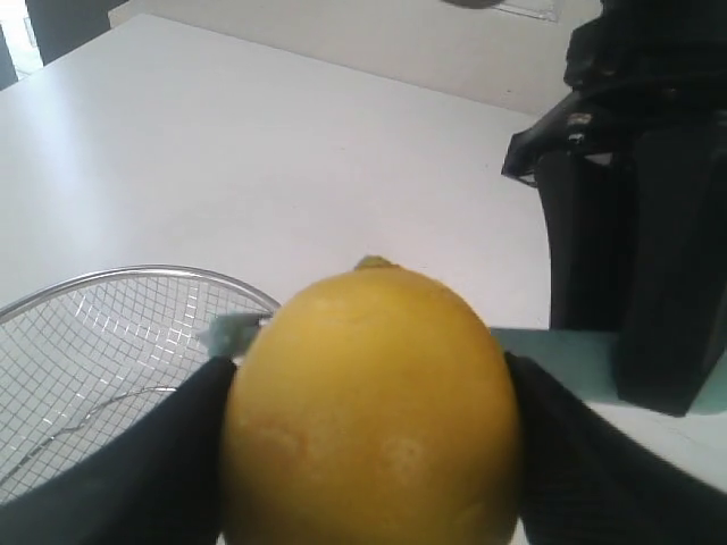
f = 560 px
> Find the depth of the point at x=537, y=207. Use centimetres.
It's 52.5 centimetres away.
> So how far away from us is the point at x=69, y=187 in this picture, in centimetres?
Depth: 47.6 centimetres.
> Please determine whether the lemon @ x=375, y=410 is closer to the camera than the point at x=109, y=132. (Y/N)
Y
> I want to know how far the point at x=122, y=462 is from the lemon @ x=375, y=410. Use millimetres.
Estimated: 37 millimetres.
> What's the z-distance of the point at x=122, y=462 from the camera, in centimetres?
It's about 7.7 centimetres away.
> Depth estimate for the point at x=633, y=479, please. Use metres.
It's about 0.073 metres away.
